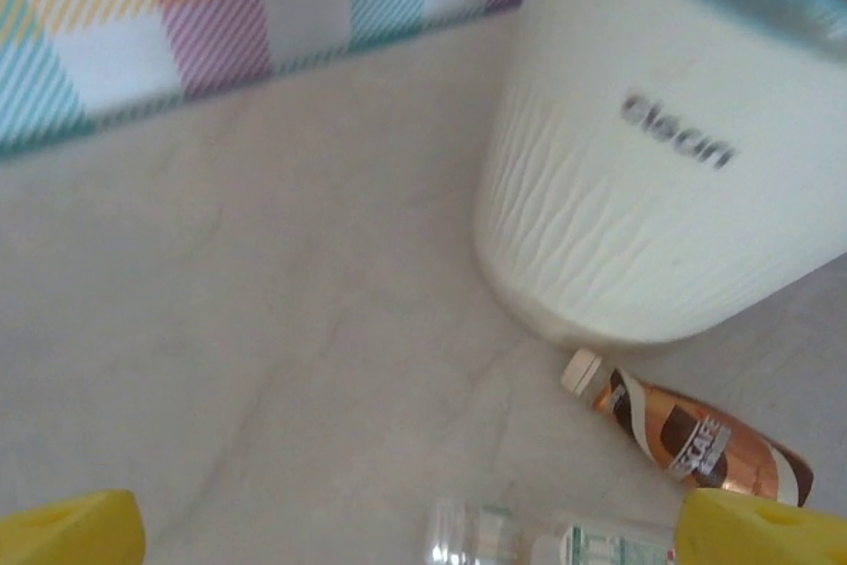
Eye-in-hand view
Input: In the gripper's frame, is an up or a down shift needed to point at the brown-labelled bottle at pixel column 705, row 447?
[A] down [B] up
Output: [A] down
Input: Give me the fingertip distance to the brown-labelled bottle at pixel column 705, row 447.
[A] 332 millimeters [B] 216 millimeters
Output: [A] 332 millimeters
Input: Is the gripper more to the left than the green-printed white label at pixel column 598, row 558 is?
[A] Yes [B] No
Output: [A] Yes
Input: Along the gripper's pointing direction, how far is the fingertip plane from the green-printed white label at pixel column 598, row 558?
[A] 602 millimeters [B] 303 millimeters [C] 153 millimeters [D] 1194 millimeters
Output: [C] 153 millimeters
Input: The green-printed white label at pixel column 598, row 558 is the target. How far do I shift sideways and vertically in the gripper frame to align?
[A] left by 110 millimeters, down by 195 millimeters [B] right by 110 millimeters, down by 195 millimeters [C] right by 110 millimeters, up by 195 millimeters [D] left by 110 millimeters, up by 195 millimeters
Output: [B] right by 110 millimeters, down by 195 millimeters
